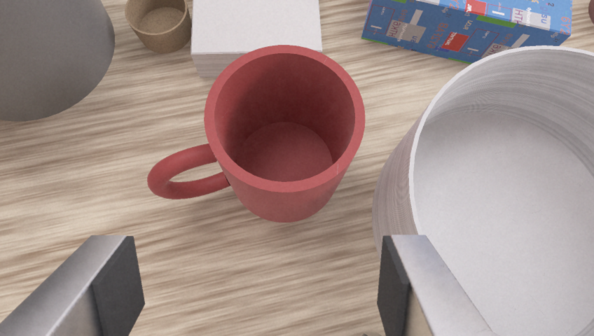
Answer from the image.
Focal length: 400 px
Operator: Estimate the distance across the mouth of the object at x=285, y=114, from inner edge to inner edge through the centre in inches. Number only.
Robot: 2.5
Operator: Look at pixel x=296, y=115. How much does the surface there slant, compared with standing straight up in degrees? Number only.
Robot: 1
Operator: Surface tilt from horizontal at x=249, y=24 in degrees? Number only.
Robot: 0
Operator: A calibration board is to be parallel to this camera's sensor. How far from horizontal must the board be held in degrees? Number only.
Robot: 18
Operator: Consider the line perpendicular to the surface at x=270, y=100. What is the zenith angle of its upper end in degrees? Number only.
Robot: 89
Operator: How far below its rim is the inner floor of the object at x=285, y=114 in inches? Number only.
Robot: 3.1
